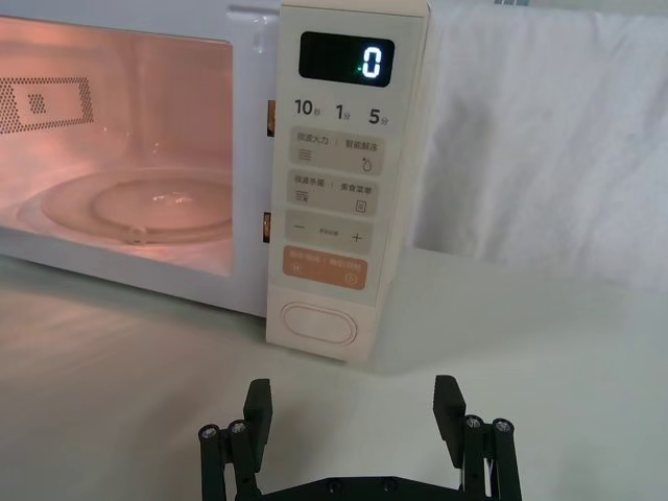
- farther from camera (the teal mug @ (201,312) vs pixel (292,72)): no teal mug in view
